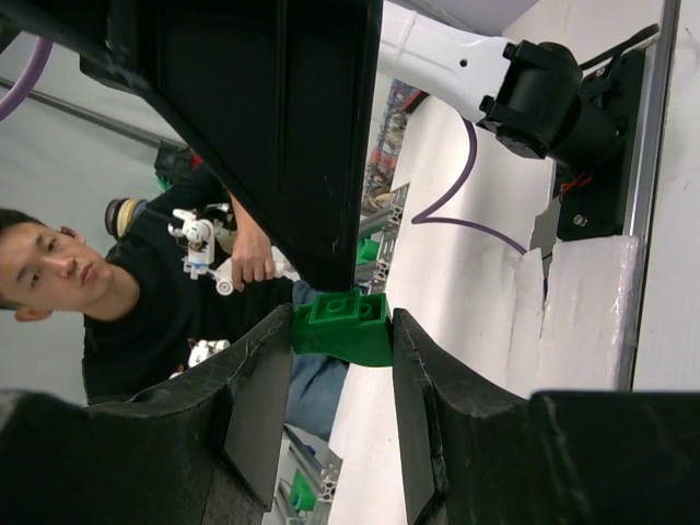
The segment joining the green lego near (341, 326) and point (576, 36) has a length of 22.4 in.
Checking the green lego near (341, 326) against the person near (66, 273), the farther from the camera turns out to be the person.
As the crow flies, point (119, 18) to the person near (66, 273) is 34.1 in.
In this photo, of point (84, 128) and point (609, 235), the more distant one is point (84, 128).
The segment joining point (42, 151) and point (84, 128) has a length of 8.9 in.
The distance from point (609, 235) to point (522, 383) is 6.8 in.
The scene depth at point (576, 36) is 20.9 in.
The z-distance from the camera to point (570, 352) is 15.7 in.
